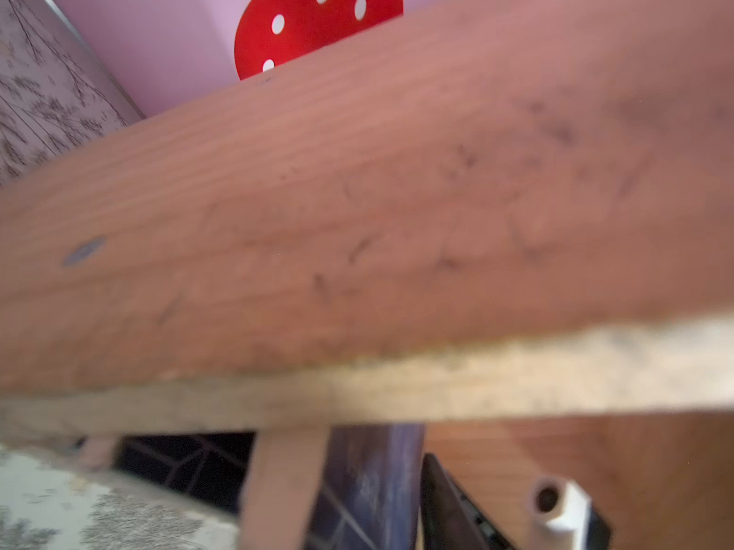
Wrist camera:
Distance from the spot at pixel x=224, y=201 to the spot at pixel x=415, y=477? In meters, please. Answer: Approximately 0.08 meters.
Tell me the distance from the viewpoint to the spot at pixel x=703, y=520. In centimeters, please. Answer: Approximately 19 centimeters.
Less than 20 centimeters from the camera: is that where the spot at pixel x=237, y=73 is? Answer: No.
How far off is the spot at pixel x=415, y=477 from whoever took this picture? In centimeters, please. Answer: Approximately 8 centimeters.
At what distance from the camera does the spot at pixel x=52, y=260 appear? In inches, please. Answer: Approximately 3 inches.
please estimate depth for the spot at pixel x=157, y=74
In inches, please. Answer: Approximately 13 inches.
